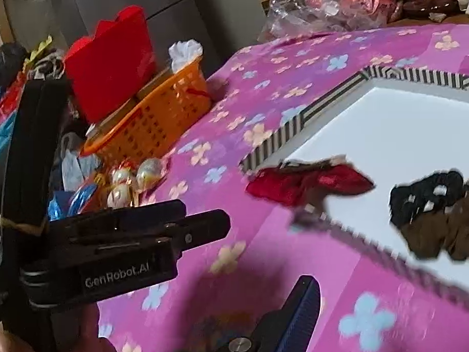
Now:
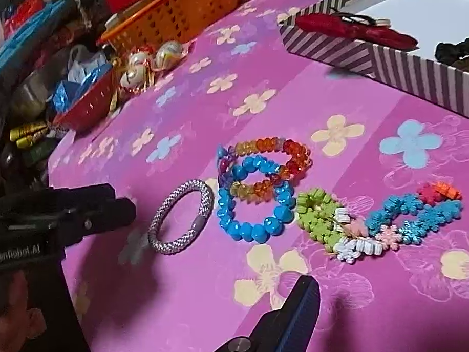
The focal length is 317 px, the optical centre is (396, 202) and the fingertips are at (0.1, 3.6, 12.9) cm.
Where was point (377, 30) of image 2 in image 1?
[331, 177]
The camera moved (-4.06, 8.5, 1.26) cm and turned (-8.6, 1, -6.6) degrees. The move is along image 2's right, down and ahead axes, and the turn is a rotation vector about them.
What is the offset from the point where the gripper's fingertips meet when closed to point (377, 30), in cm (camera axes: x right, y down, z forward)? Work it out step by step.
Match in image 1: (331, 177)
Lens distortion: too large to triangulate
Depth by eye ≈ 25.5 cm
Right of the camera ≈ -1.7 cm
Down from the camera ≈ -15.5 cm
From the fingertips = (right, down, depth) − fingertips = (-1.7, -15.5, 25.5) − (0.1, 3.6, 12.9) = (-1.8, -19.1, 12.6) cm
Between the fingers? no
